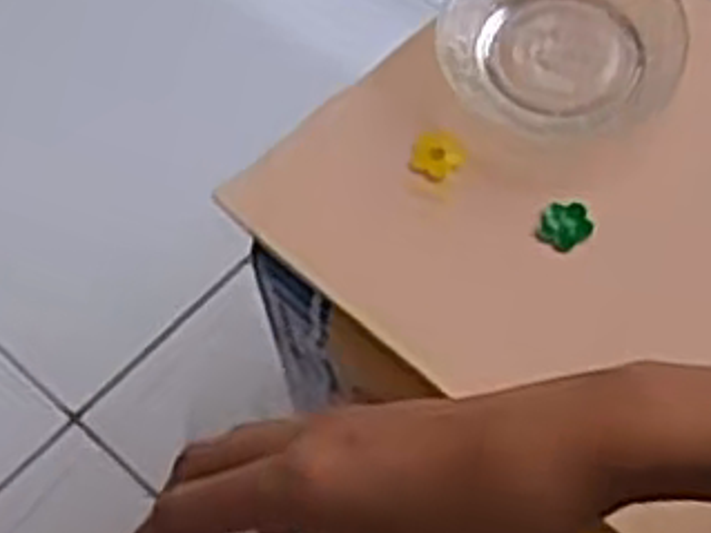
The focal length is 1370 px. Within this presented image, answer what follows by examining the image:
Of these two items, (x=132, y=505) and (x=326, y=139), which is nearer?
(x=326, y=139)

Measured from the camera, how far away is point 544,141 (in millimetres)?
605

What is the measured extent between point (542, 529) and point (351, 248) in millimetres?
269

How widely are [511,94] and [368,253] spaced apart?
0.330ft

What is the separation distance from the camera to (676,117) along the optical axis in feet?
1.979

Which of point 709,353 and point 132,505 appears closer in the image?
point 709,353

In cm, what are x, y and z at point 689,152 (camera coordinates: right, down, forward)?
(14.8, -5.0, 59.9)

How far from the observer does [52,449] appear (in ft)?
2.707

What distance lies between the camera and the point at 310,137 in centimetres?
61.1

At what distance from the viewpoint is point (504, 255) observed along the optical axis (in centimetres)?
58.8

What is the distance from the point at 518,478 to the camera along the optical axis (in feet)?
1.103

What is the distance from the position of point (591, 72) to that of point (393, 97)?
0.092 metres

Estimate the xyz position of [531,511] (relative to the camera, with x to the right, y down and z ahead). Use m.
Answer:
(0.043, 0.060, 0.336)

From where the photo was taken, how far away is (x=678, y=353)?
0.582 meters

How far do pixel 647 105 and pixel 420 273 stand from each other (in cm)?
12.8

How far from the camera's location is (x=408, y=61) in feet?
2.045

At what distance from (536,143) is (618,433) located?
0.287m

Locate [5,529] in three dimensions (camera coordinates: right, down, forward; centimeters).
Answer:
(-20.4, 15.3, 81.1)

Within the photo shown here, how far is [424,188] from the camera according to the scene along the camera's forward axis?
603 mm

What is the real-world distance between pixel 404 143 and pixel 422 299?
74 millimetres

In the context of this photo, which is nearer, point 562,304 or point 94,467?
point 562,304
